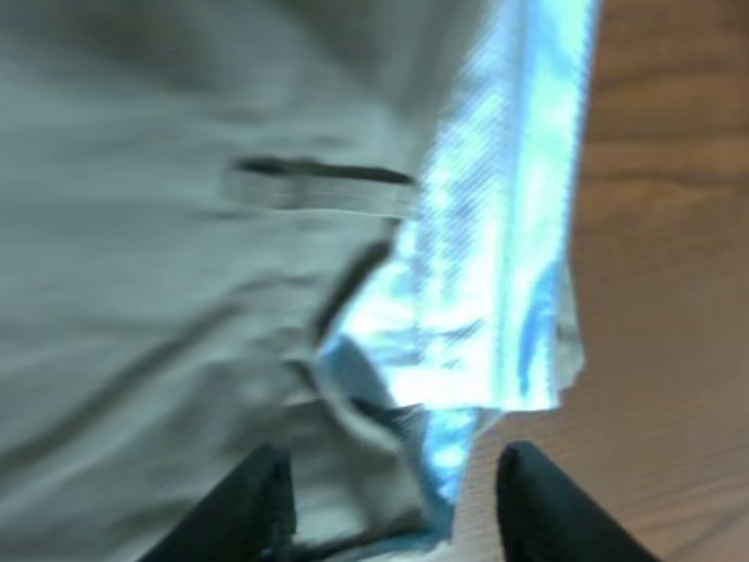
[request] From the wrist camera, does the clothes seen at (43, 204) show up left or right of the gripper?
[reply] Left
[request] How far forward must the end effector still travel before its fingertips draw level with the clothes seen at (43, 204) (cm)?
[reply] Approx. 9.6cm
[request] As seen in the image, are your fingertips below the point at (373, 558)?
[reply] No
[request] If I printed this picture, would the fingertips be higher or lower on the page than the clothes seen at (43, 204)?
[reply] Lower
